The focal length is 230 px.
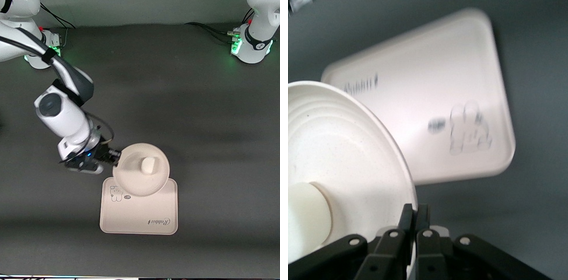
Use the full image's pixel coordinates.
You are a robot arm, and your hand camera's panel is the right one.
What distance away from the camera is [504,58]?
0.304 m

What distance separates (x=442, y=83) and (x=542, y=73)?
133mm

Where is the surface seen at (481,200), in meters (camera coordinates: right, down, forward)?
(0.076, 0.086, 0.321)

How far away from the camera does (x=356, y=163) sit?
0.176m

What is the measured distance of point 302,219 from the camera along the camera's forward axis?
0.175m

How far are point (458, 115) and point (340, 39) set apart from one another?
0.257 metres

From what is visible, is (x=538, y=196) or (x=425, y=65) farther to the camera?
(x=425, y=65)

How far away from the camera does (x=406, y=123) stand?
0.354 m

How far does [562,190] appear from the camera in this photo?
283mm

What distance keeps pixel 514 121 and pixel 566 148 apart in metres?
0.071

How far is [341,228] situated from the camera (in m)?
0.191

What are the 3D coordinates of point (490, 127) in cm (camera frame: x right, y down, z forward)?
(8.5, -1.6, 30.9)

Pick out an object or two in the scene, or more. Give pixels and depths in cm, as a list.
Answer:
- plate [361, 157]: 17.4 cm
- bun [297, 220]: 17.3 cm
- tray [431, 105]: 33.9 cm

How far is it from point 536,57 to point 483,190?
7.43 inches

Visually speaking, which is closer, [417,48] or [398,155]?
[398,155]

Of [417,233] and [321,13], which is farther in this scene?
[321,13]

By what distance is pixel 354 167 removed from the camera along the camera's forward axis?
178 millimetres

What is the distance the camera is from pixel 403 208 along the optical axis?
0.513 feet
